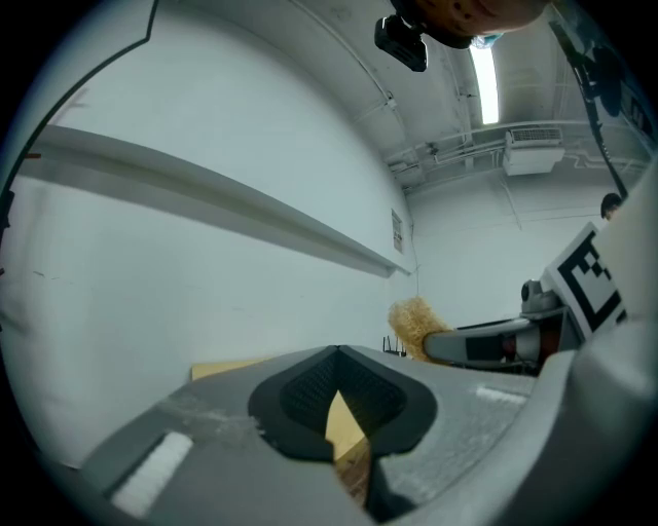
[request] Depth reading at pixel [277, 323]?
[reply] around 29.6 inches
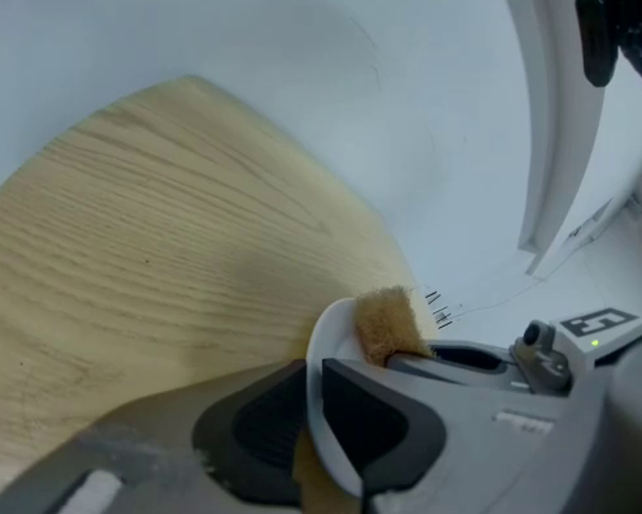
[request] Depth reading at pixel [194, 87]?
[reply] around 7.3 inches
